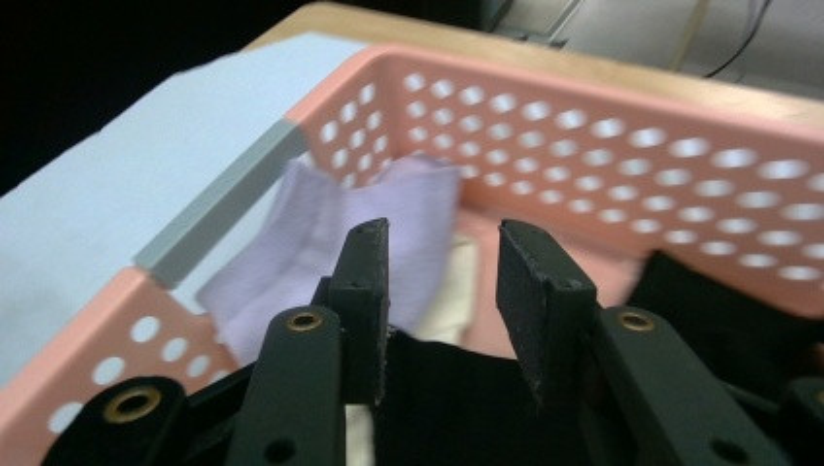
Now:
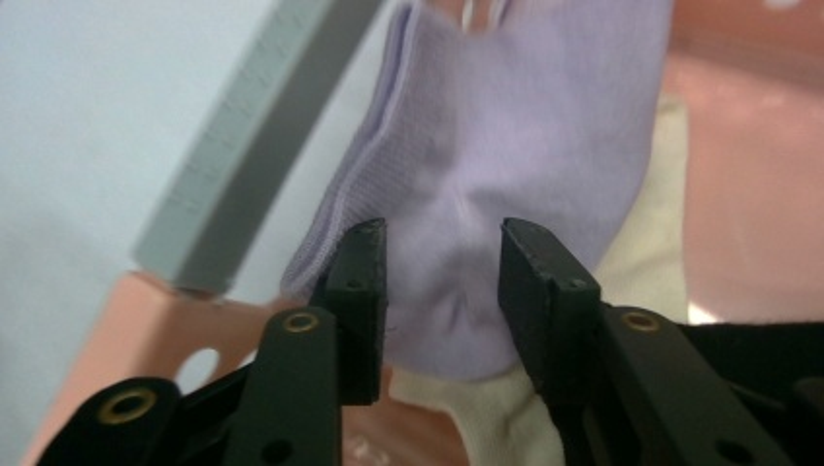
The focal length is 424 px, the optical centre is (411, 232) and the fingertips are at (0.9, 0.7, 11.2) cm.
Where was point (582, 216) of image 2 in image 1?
[406, 295]
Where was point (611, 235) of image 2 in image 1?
[423, 309]
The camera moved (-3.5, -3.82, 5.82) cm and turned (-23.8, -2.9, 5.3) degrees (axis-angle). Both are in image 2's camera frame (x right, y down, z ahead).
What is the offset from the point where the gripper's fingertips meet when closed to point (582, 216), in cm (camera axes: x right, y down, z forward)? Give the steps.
In image 1: (406, 295)
Lens distortion: small
Without the rotation = (406, 295) rotated by (23.8, 2.9, -5.3) degrees = (425, 115)
Shift in x = 425 − 582 = -157 px
Pixels from centre = 425 − 411 = 14 px
Depth = (focal length × move right − pixels from centre × move ahead) ÷ shift = (424 × (-3.5) − 14 × 5.82) ÷ (-157) = (-1484 − 81.48) ÷ (-157) = -1565.48 ÷ (-157) = 10.0 cm
Right of the camera = (x − centre x) × depth ÷ focal length = (582 − 411) × 10.0 ÷ 424 = 4.0 cm
Down from the camera = (y − centre y) × depth ÷ focal length = (216 − 232) × 10.0 ÷ 424 = -0.4 cm
Offset = (right, down, depth) − fingertips = (4.0, -0.4, 10.0) − (0.9, 0.7, 11.2) = (3.1, -1.1, -1.2) cm
Between the fingers? maybe
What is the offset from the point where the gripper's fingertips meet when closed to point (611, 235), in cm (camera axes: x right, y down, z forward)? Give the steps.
In image 1: (423, 309)
Lens distortion: small
Without the rotation = (423, 309) rotated by (23.8, 2.9, -5.3) degrees = (444, 128)
Shift in x = 444 − 611 = -167 px
Pixels from centre = 444 − 411 = 33 px
Depth = (focal length × move right − pixels from centre × move ahead) ÷ shift = (424 × (-3.5) − 33 × 5.82) ÷ (-167) = (-1484 − 192.06) ÷ (-167) = -1676.06 ÷ (-167) = 10.0 cm
Right of the camera = (x − centre x) × depth ÷ focal length = (611 − 411) × 10.0 ÷ 424 = 4.7 cm
Down from the camera = (y − centre y) × depth ÷ focal length = (235 − 232) × 10.0 ÷ 424 = 0.1 cm
Offset = (right, down, depth) − fingertips = (4.7, 0.1, 10.0) − (0.9, 0.7, 11.2) = (3.8, -0.6, -1.2) cm
Between the fingers? maybe
